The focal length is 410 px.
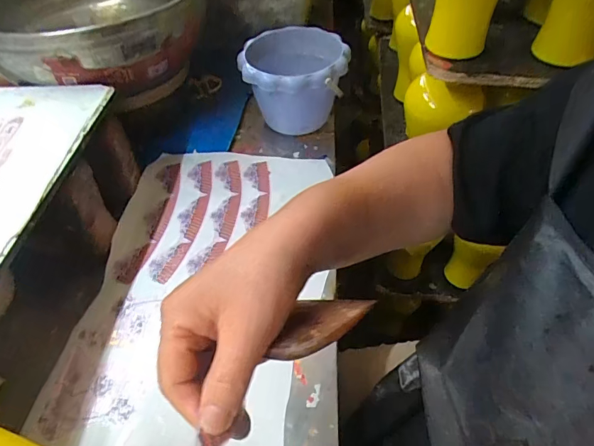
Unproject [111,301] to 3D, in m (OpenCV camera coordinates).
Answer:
(-0.207, 0.087, 0.462)

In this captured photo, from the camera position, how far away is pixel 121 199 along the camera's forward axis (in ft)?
1.698

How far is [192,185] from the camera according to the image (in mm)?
589

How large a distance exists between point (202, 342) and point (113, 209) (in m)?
0.327

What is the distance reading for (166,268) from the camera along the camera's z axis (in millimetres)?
489

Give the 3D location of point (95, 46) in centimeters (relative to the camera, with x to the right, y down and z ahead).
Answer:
(-23.2, -20.3, 47.8)

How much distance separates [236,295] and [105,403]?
0.817 ft

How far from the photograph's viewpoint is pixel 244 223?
53.1 cm

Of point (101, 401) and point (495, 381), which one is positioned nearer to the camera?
point (495, 381)

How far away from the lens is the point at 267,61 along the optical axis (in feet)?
2.297

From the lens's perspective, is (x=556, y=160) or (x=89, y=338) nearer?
(x=556, y=160)

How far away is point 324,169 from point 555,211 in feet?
1.287

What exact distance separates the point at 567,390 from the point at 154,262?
420mm

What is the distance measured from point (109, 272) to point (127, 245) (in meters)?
0.041

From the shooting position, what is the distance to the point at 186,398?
0.230 metres

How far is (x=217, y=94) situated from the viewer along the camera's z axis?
745 mm

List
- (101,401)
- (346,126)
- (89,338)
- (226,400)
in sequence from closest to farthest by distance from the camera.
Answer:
(226,400) → (101,401) → (89,338) → (346,126)

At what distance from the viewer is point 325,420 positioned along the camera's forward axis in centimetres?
37.5

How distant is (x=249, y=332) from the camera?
0.732 feet

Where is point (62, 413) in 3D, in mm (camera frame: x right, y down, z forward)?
(-214, 174, 379)

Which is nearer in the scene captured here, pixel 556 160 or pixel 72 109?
pixel 556 160

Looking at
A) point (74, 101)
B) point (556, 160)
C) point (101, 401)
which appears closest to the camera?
point (556, 160)

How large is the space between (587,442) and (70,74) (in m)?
0.582
